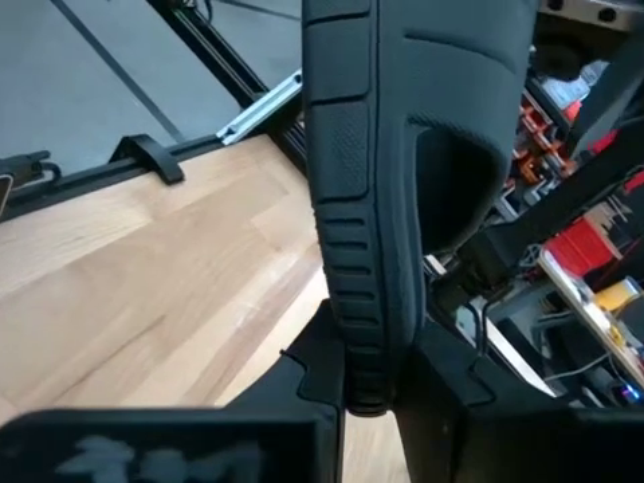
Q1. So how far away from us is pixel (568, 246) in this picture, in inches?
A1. 88.4

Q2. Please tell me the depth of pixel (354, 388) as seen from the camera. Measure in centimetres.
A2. 8.8

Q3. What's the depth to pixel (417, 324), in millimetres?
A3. 85

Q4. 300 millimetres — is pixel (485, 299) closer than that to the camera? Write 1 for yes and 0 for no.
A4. 0

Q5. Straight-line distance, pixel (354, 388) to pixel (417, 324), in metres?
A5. 0.019

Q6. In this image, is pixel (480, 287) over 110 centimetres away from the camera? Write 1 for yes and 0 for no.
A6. 0

